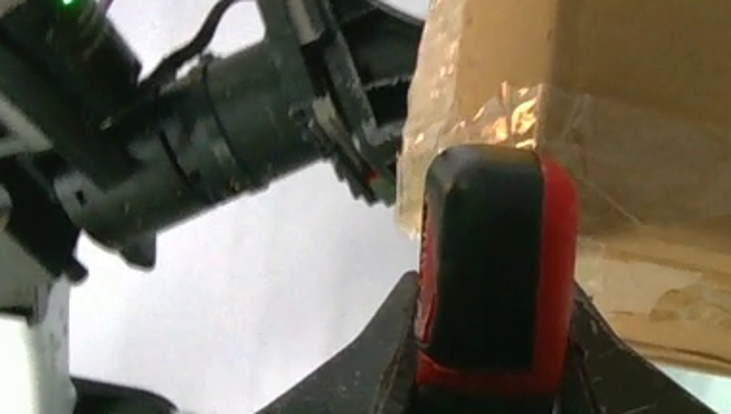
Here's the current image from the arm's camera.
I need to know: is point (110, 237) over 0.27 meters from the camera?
yep

